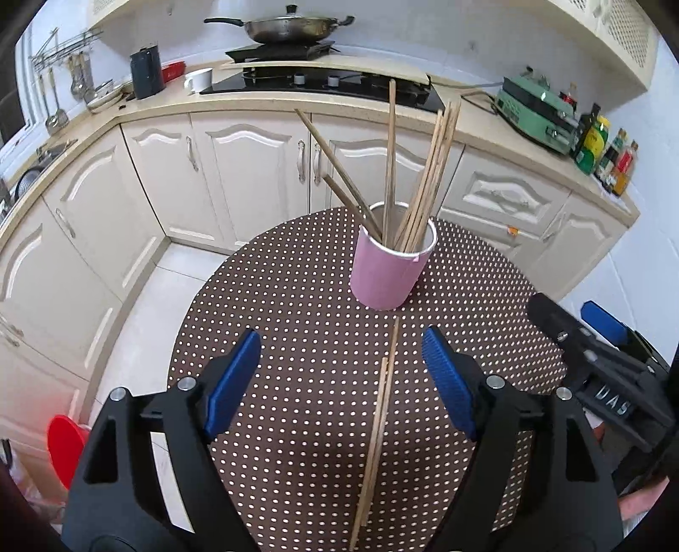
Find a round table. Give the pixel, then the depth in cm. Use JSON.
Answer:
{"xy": [297, 297], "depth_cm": 31.9}

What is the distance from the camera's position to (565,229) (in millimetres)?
642

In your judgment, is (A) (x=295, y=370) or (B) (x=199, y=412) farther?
(A) (x=295, y=370)

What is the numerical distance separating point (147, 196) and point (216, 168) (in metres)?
0.495

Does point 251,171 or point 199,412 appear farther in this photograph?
point 251,171

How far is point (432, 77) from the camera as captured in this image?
2.720ft

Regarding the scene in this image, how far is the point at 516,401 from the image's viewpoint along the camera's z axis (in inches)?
2.47

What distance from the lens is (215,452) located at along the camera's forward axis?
19.5 centimetres

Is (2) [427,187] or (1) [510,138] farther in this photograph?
(1) [510,138]

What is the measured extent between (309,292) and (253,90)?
0.624 m

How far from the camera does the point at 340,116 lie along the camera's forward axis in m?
0.571

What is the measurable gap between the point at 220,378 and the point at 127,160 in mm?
1139

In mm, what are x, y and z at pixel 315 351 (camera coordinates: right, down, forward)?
(-28, 99, 279)

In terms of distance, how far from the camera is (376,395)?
9.94 inches

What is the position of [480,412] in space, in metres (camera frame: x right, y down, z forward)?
(0.043, 0.047, 0.063)

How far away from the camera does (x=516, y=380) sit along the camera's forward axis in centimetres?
26.4

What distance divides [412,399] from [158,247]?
131.4cm

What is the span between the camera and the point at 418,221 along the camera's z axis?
27.1 cm

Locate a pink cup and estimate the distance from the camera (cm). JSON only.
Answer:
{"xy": [391, 263], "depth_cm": 24.7}
